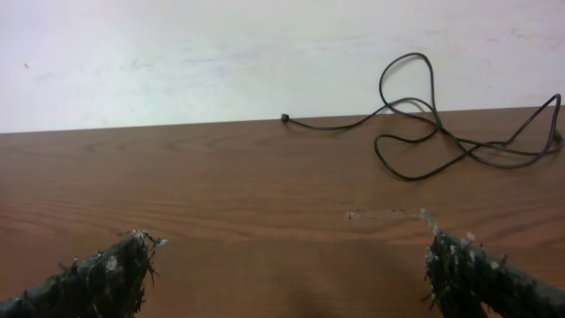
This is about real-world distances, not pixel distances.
Next, the distance between pixel (147, 134) and pixel (161, 190). roughly 25.2 centimeters
Please report the distance between the lens and pixel (288, 56). roughly 56.2 centimeters
Please report the distance between the lens and pixel (320, 248). roughly 31.3 centimeters
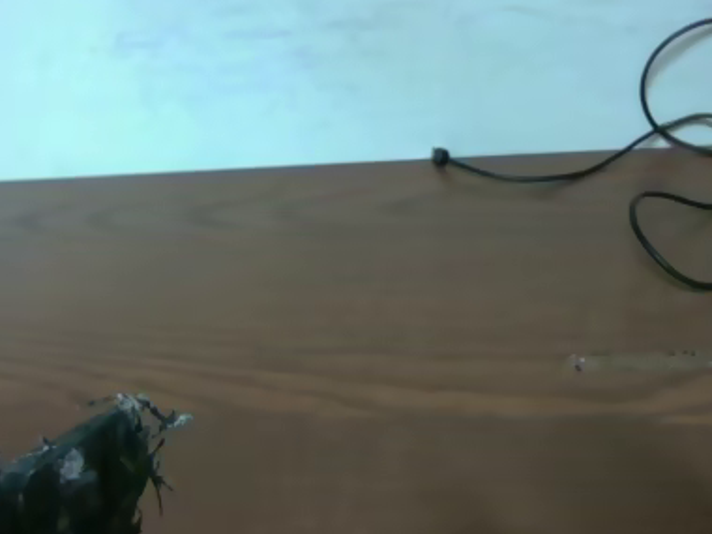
Next, the distance between pixel (150, 255) and pixel (551, 370). roughly 35.9 centimeters
Please report the distance between the lens and pixel (150, 255). roughly 54.6 centimeters
Please report the distance between the lens and pixel (666, 317). roughly 35.7 centimeters
